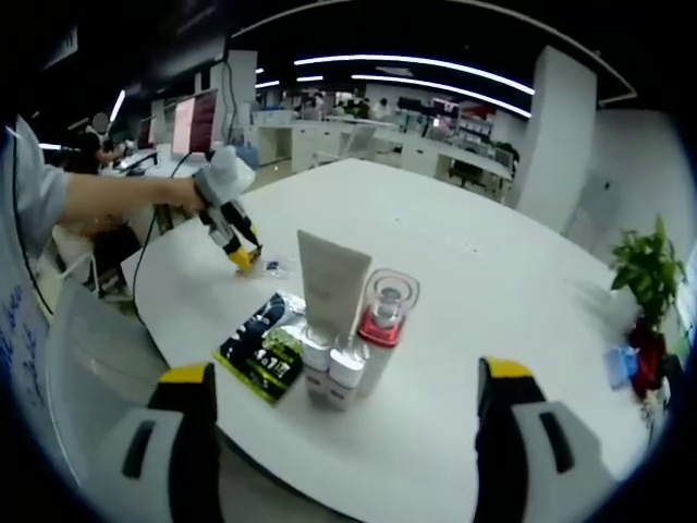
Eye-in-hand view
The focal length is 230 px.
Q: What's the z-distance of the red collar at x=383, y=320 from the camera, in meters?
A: Estimated at 0.168 meters.
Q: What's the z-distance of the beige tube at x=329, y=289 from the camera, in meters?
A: Estimated at 0.177 meters.
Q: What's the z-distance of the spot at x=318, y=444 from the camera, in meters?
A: Estimated at 0.187 meters.
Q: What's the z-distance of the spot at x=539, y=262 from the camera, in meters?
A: Estimated at 0.511 meters.
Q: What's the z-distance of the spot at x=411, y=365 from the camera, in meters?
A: Estimated at 0.275 meters.
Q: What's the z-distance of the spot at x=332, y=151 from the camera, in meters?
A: Estimated at 2.547 meters.
